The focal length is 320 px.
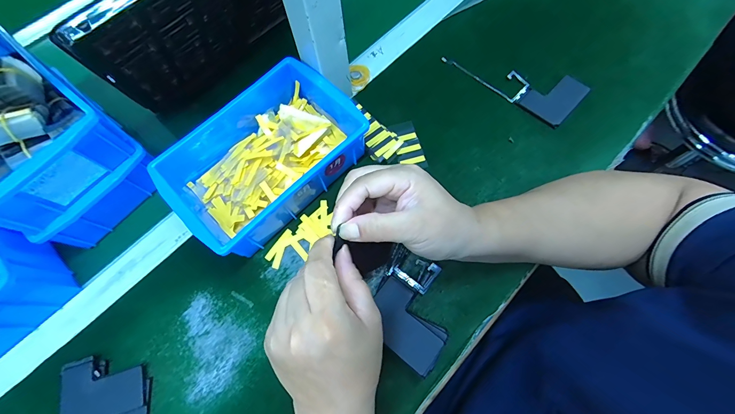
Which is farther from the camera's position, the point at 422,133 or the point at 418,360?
the point at 422,133

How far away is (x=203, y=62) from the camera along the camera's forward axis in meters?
0.432

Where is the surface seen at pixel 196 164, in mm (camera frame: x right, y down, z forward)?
(-202, -50, 374)

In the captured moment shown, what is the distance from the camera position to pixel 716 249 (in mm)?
234

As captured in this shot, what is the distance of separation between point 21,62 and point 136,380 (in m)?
0.322

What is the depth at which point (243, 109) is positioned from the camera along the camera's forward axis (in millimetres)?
381

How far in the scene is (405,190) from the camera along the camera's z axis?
234mm

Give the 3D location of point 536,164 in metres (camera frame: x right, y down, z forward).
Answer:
(0.199, -0.050, 0.373)

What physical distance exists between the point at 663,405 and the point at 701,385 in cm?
2.3

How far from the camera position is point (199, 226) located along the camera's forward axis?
298mm

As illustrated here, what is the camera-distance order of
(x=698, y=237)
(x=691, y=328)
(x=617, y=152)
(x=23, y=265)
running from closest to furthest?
(x=691, y=328) → (x=698, y=237) → (x=23, y=265) → (x=617, y=152)

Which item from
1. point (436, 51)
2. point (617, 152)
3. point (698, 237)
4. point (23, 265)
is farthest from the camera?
point (436, 51)

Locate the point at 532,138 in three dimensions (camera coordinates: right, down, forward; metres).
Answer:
(0.200, -0.083, 0.383)

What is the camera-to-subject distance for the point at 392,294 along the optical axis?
30.7cm

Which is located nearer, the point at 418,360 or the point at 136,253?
the point at 418,360

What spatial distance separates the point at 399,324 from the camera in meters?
0.295

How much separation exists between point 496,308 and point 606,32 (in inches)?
16.28

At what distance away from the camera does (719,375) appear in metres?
0.179

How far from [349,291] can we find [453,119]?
27.5 cm

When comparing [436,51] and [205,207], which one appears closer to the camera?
[205,207]

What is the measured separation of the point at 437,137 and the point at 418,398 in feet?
0.923

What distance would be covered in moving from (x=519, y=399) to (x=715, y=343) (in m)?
0.121

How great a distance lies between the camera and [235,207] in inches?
13.53
